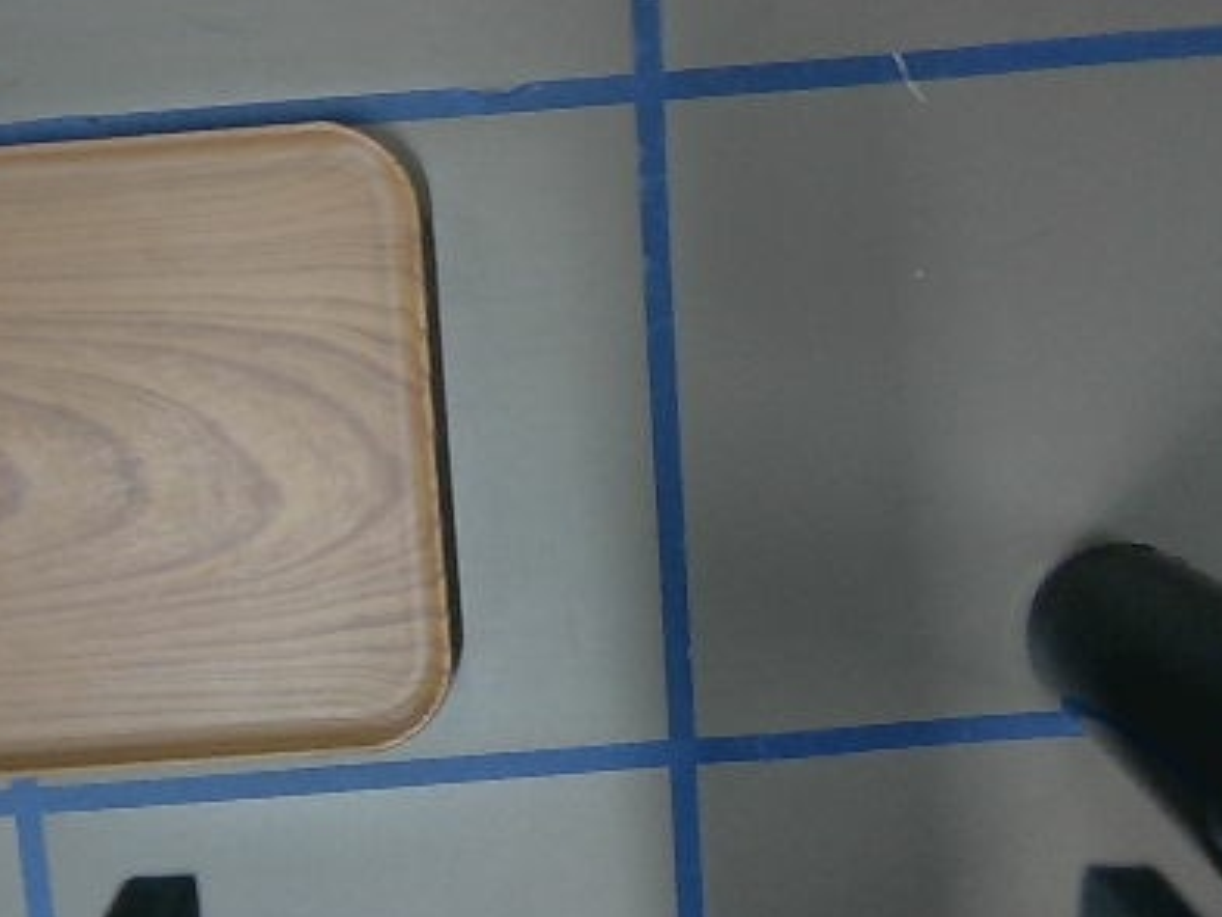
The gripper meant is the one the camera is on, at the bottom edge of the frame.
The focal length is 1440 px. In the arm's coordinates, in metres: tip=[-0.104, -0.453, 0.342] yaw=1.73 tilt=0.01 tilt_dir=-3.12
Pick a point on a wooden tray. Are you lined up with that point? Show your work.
Wooden tray: at (7, 461)
Going straight down, the gripper lands at: (559, 452)
Gap right in the picture: about -0.197 m
Gap up in the picture: about 0.001 m
Picture right, in the arm's axes = (cos(yaw), sin(yaw)) = (cos(1.73), sin(1.73)) = (-0.159, 0.987)
Picture up, in the arm's axes = (-sin(yaw), cos(yaw)) = (-0.987, -0.159)
Move = gap right * picture right + gap up * picture up = -0.197 * (-0.159, 0.987) + 0.001 * (-0.987, -0.159) = (0.030, -0.195) m
Goal = tip + move = (-0.104, -0.453) + (0.030, -0.195) = (-0.074, -0.648) m
Distance to move = sqrt(0.030^2 + (-0.195)^2) = 0.197 m
Lined up (within 0.02 m)? 0.197 >= 0.02, so no
